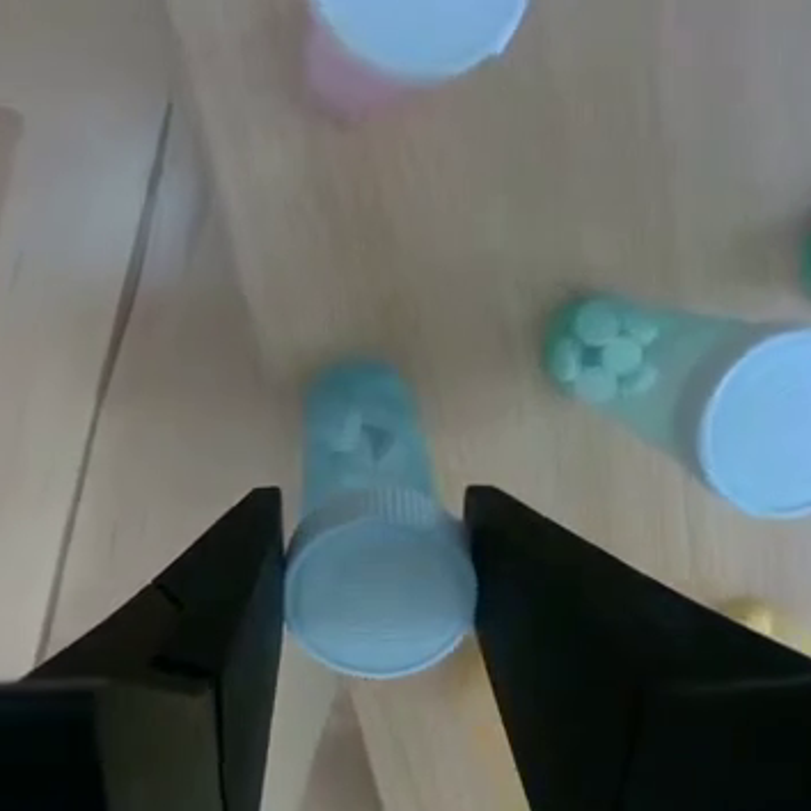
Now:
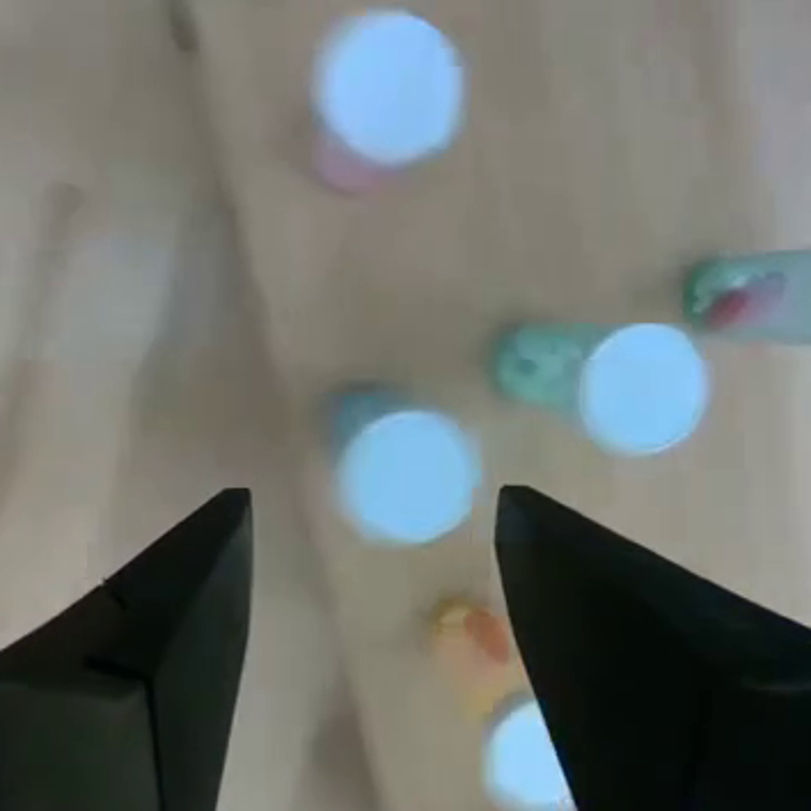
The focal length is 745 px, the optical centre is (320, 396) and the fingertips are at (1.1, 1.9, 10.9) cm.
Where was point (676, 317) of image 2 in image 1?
[795, 283]
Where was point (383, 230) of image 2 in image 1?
[404, 171]
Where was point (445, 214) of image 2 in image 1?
[489, 147]
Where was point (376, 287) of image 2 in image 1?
[392, 248]
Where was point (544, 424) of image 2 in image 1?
[609, 427]
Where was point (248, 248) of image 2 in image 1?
[219, 196]
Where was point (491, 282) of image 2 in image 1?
[546, 237]
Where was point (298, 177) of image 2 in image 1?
[285, 102]
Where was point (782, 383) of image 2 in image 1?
out of view
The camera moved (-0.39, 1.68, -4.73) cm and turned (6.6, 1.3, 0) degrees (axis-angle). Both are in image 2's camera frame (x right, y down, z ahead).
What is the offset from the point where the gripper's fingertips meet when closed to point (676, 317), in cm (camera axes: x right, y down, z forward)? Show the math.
Same point in image 1: (795, 283)
Lens distortion: small
Without the rotation = (795, 283) rotated by (-6.6, -1.3, 0) degrees = (767, 371)
Disparity in x = 767 - 676 = 91 px
Pixels from centre = 767 - 320 = 447 px
Depth = (focal length * move right - pixels from centre * move ahead) / disparity = (745 * (-0.39) - 447 * (-4.73)) / 91 = (-290.55 - (-2114.31)) / 91 = 1823.76 / 91 = 20.0 cm
Right of the camera = (x - centre x) * depth / focal length = (676 - 320) * 20.0 / 745 = 9.6 cm
Down from the camera = (y - centre y) * depth / focal length = (317 - 396) * 20.0 / 745 = -2.1 cm
From the fingertips = (right, down, depth) - fingertips = (9.6, -2.1, 20.0) - (1.1, 1.9, 10.9) = (8.5, -4.0, 9.1) cm
Between the fingers? no
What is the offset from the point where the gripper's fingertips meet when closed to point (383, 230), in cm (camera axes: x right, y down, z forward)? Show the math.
Same point in image 1: (404, 171)
Lens distortion: small
Without the rotation = (404, 171) rotated by (-6.6, -1.3, 0) degrees = (385, 262)
Disparity in y = 262 - 230 = 32 px
Pixels from centre = 262 - 396 = -134 px
Depth = (focal length * move down - pixels from centre * move ahead) / disparity = (745 * 1.68 - (-134) * (-4.73)) / 32 = (1251.6 - 633.82) / 32 = 617.78 / 32 = 19.3 cm
Right of the camera = (x - centre x) * depth / focal length = (383 - 320) * 19.3 / 745 = 1.6 cm
Down from the camera = (y - centre y) * depth / focal length = (230 - 396) * 19.3 / 745 = -4.3 cm
From the fingertips = (right, down, depth) - fingertips = (1.6, -4.3, 19.3) - (1.1, 1.9, 10.9) = (0.5, -6.2, 8.4) cm
Between the fingers? no
